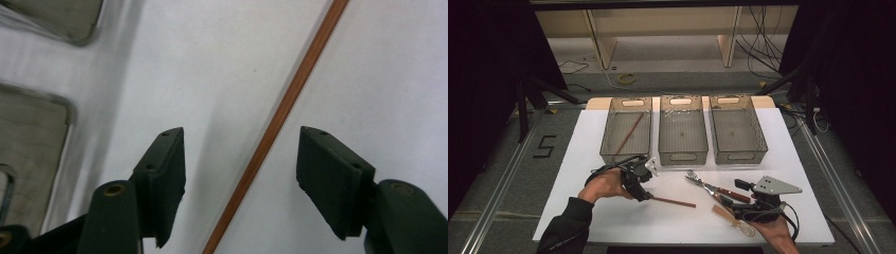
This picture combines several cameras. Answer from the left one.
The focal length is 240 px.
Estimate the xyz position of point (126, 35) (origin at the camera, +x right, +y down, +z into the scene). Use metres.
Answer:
(-0.057, -0.054, 0.140)

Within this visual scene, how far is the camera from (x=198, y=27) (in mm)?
139

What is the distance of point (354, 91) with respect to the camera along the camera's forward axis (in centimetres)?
13.5

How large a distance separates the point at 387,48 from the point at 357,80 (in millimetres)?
24

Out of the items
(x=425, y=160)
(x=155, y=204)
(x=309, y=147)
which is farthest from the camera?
(x=425, y=160)

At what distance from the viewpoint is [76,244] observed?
6.0cm

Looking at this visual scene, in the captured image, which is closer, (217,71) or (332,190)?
(332,190)

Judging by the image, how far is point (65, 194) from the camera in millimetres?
139

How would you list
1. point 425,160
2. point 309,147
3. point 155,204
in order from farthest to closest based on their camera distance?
point 425,160, point 309,147, point 155,204

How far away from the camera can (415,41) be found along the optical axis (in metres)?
0.13

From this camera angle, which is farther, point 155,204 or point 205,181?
point 205,181

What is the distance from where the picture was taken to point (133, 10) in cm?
14.0

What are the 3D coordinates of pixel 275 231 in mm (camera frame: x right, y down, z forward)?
(29, 59, 135)

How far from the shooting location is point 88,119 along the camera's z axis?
0.459 ft

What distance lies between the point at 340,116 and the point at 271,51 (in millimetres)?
54

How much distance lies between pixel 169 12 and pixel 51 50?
2.95 inches

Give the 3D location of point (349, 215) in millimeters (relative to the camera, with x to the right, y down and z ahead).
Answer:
(38, 27, 72)

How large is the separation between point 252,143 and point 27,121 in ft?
0.36

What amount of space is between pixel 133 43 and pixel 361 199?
0.14 m

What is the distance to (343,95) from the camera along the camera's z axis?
0.443ft

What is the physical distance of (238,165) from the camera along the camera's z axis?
0.14 meters

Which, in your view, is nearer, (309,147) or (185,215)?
(309,147)

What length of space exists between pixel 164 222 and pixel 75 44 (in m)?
0.12
